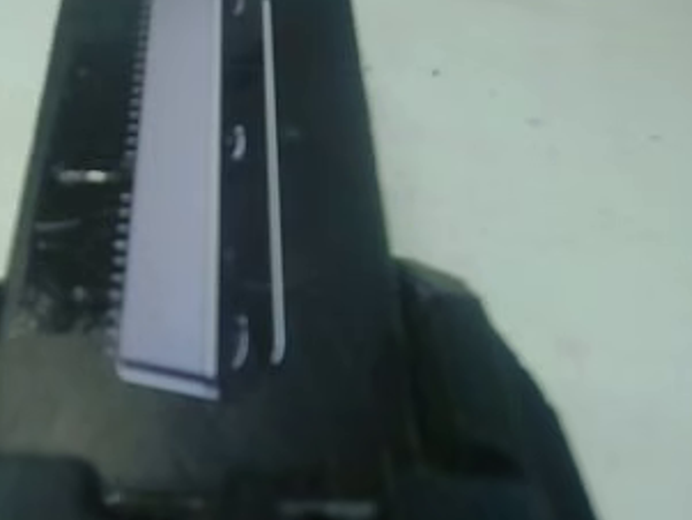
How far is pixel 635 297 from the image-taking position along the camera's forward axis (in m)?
0.180

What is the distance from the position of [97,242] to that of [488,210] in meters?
0.116

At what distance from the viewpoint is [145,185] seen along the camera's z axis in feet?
0.341

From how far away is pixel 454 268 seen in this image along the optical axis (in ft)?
0.560

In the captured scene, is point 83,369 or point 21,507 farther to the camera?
point 83,369

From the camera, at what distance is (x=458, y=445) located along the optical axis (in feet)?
0.253

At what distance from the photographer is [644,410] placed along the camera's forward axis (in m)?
0.159

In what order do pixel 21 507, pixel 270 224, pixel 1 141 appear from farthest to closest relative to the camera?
pixel 1 141 → pixel 270 224 → pixel 21 507

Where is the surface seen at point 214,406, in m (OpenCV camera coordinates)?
(-0.016, 0.018, 0.082)

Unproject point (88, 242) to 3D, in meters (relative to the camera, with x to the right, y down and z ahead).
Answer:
(-0.037, -0.003, 0.095)

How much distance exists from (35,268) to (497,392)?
63mm

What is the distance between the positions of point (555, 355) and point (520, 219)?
0.040 m

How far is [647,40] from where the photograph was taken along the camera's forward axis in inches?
10.29

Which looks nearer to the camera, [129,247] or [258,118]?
[129,247]

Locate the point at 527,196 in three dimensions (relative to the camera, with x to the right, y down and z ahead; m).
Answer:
(0.045, -0.016, 0.194)

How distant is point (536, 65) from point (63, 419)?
198mm

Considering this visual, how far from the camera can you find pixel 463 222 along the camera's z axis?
0.182m

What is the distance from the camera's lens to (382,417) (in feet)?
0.284

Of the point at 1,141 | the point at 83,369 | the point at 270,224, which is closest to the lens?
the point at 83,369

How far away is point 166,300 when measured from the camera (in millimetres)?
91

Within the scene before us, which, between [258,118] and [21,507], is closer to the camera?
[21,507]

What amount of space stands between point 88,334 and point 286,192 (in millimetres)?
39

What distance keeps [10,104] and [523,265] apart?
131mm
